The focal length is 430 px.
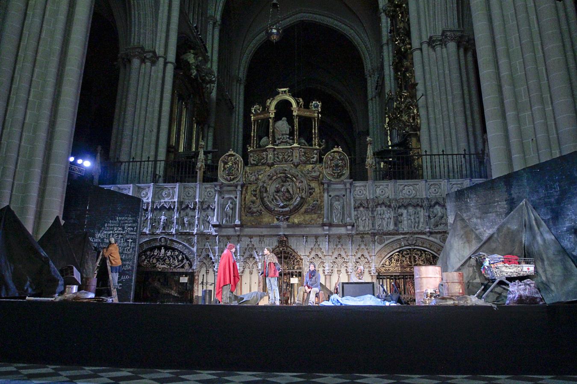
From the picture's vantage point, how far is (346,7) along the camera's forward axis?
1256 inches

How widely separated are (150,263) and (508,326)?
12610 millimetres

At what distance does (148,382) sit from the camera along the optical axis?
4.71m

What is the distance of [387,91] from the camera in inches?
910

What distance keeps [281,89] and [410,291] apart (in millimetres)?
9212

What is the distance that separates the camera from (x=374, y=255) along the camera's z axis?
14641 millimetres

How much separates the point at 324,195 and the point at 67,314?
10448mm

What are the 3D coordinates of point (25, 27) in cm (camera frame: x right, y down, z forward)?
(-677, -424, 1103)

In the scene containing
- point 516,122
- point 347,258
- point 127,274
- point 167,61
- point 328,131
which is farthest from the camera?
point 328,131

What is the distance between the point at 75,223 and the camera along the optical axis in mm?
12039

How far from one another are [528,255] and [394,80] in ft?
58.7

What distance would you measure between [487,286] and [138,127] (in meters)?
15.1

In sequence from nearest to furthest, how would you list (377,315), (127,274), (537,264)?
(377,315), (537,264), (127,274)

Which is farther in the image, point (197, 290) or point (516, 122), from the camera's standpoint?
point (197, 290)

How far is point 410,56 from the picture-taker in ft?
64.1

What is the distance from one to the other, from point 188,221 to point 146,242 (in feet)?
5.34

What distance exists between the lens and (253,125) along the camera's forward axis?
59.5 feet

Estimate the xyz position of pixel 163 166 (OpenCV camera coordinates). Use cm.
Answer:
(-519, -108, 1784)

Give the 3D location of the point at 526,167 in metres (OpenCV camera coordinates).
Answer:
(4.86, -0.50, 8.76)

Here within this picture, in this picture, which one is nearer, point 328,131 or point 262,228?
point 262,228

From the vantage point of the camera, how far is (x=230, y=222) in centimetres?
1518

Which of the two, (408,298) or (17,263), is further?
(408,298)

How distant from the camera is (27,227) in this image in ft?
32.7
